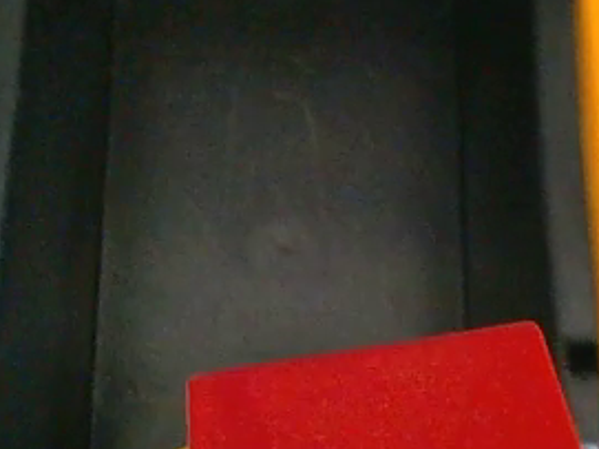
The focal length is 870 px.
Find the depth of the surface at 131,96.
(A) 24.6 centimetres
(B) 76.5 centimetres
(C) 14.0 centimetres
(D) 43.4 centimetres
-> A
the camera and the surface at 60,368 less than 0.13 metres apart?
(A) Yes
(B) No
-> B
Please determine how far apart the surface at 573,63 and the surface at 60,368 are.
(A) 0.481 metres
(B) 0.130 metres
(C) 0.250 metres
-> B
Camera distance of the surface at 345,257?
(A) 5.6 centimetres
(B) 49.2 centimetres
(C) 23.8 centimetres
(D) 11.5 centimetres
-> C
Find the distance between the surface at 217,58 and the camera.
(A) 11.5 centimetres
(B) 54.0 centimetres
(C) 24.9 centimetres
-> C
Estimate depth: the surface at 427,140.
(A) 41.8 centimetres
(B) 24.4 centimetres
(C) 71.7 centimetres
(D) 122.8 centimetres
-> B
